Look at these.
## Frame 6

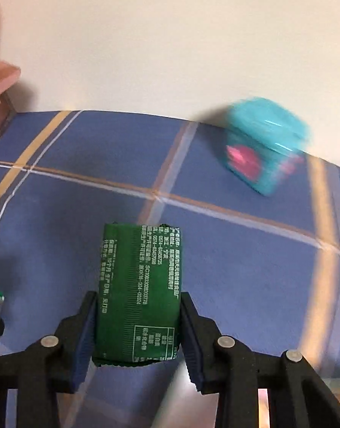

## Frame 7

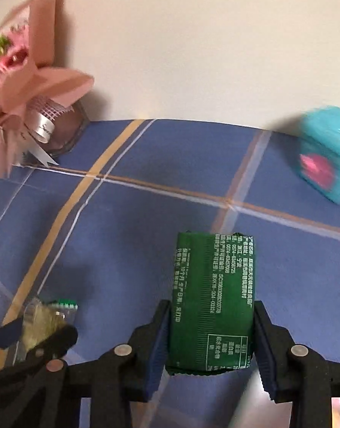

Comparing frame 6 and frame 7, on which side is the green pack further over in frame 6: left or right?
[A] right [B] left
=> [B]
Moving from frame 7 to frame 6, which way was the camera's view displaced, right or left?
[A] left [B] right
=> [B]
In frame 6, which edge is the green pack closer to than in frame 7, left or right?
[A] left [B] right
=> [A]
